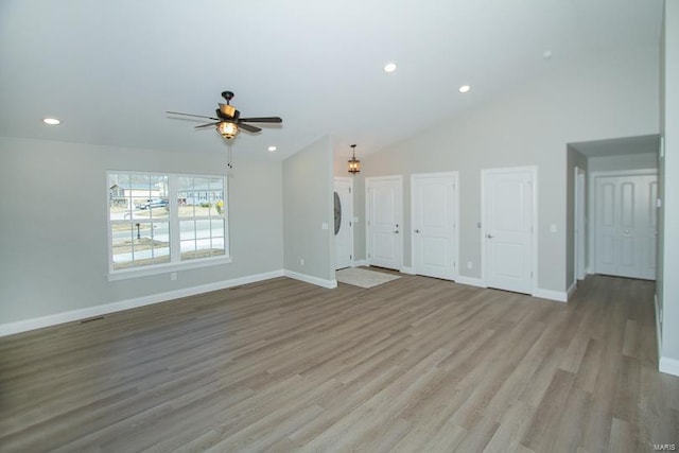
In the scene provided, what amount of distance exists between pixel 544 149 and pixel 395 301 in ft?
11.0

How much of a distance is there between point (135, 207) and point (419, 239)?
17.3ft

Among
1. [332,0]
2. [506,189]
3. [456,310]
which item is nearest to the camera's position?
[332,0]

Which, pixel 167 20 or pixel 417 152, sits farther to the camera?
pixel 417 152

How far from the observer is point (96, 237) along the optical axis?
4.69m

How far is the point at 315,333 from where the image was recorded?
155 inches

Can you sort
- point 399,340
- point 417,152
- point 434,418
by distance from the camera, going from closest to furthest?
1. point 434,418
2. point 399,340
3. point 417,152

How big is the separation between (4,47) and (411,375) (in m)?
4.42

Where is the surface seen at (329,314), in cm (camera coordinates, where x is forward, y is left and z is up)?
(461, 14, -126)

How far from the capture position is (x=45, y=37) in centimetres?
263

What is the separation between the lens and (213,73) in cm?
345

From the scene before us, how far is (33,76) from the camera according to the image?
3.05 metres

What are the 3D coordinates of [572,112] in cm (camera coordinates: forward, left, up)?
(477, -344, 168)

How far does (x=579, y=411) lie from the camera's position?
7.93 feet

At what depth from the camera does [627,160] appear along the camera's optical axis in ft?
20.4

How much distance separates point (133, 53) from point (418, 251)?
18.8 ft

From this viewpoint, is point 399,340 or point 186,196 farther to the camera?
point 186,196

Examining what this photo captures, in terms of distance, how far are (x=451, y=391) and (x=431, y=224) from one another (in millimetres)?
4303

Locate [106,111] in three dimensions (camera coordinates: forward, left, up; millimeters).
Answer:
(3855, 2777, 1366)

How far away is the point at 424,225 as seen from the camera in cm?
673

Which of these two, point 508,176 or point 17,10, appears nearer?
point 17,10

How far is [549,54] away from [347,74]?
2718mm

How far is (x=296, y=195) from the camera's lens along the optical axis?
658 cm
